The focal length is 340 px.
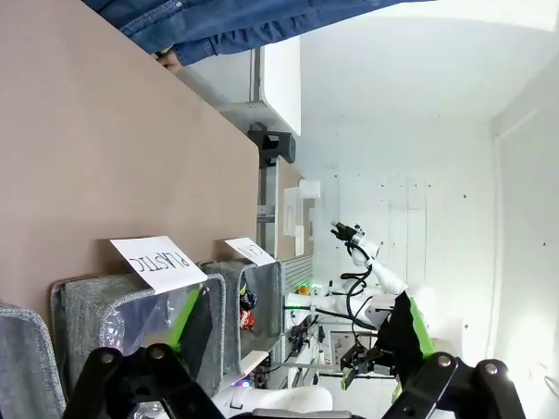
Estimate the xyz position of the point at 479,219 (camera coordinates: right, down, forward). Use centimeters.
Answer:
(199.7, 9.1, 294.1)

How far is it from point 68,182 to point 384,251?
3.211m

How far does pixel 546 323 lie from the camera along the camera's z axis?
1874mm

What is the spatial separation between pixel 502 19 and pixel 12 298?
2.580 metres

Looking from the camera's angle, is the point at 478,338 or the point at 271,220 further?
the point at 478,338

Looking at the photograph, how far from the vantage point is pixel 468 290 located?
2905mm

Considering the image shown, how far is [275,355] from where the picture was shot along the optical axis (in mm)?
1826

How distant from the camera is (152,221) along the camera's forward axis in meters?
0.517

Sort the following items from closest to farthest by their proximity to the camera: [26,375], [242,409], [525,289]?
[26,375], [242,409], [525,289]

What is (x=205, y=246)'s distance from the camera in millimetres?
692

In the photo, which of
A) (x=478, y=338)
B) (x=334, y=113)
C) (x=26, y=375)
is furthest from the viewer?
(x=334, y=113)

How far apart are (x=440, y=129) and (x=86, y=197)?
3471 millimetres

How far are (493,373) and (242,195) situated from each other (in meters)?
0.828

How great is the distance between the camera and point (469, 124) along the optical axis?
3.058 metres

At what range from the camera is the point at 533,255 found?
222.2cm

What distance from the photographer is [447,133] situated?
123.29 inches

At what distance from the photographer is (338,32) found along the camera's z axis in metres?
2.194

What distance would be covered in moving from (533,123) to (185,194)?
299.7cm

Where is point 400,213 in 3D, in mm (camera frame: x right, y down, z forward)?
(1213, 33, 3230)

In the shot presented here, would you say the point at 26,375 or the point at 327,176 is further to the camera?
the point at 327,176

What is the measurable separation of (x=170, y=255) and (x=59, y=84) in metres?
0.282

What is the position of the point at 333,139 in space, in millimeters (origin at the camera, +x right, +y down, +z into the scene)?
(578, -753, 3512)

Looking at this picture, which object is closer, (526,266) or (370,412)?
(526,266)
